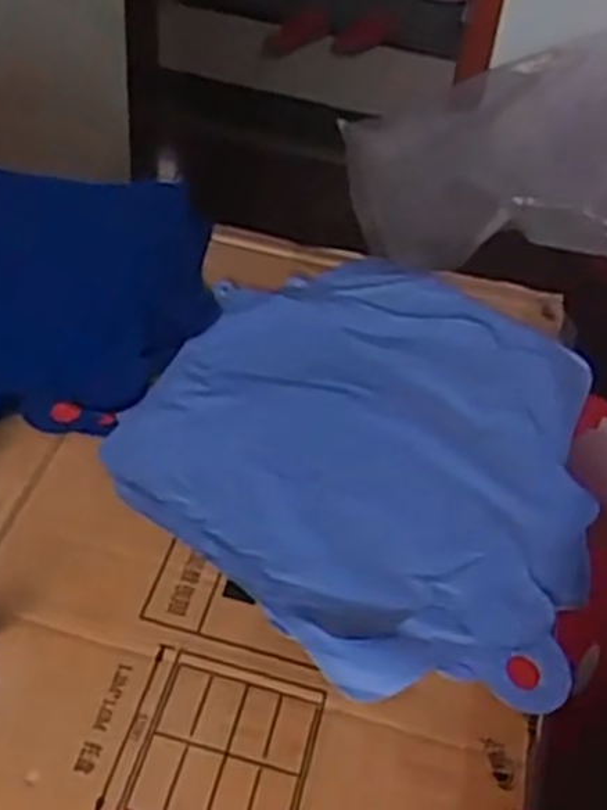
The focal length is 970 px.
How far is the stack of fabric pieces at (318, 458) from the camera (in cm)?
51.3
